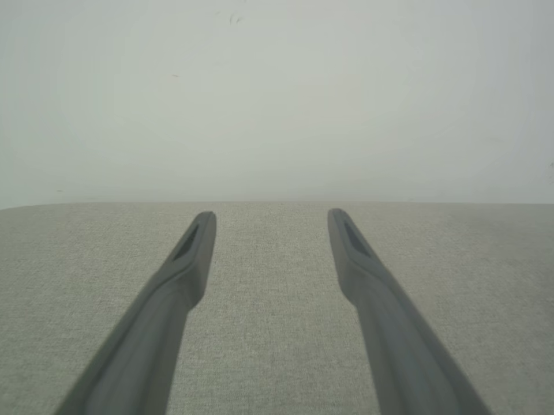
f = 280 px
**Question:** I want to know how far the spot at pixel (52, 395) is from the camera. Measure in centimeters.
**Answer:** approx. 18.3 cm

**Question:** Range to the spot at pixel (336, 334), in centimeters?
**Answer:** approx. 22.6 cm

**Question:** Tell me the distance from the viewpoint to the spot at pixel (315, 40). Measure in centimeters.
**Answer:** approx. 47.6 cm

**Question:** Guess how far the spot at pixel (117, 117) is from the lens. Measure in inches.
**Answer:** approx. 20.7 in

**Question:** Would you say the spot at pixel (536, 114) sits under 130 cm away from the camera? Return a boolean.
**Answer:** true

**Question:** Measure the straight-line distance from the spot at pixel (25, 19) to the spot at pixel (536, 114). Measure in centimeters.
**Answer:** approx. 98.1 cm

